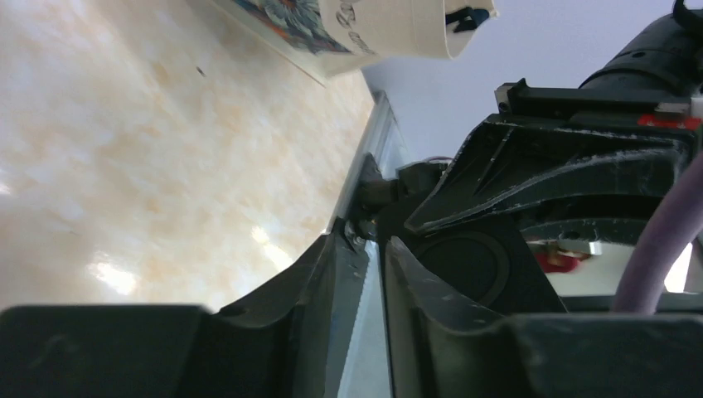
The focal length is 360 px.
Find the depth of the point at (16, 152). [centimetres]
20.4
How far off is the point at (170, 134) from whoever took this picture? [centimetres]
29.8
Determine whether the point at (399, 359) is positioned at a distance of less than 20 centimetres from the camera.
Yes
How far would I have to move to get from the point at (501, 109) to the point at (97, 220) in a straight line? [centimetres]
27.0
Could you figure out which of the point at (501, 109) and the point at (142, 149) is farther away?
point at (142, 149)
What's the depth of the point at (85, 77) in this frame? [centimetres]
24.3
